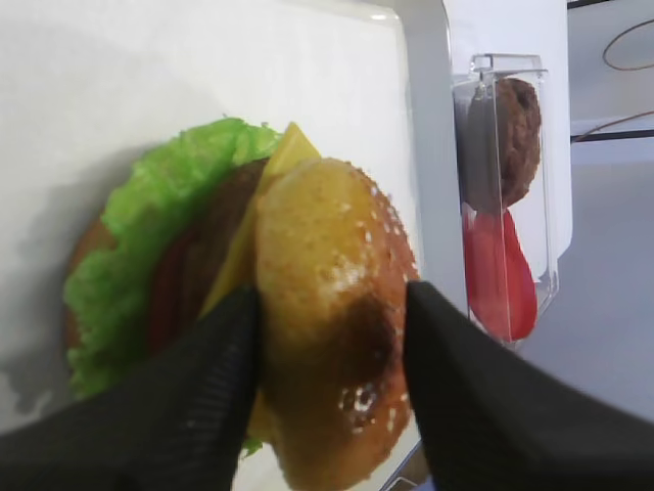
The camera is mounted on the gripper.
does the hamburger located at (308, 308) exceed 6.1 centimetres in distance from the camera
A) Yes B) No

A

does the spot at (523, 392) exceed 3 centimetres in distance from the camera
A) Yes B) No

A

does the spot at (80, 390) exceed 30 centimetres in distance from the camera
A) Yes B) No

B

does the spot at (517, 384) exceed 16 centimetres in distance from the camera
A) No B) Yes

A

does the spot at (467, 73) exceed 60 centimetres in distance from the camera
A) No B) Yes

A

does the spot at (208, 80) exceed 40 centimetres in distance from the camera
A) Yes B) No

B

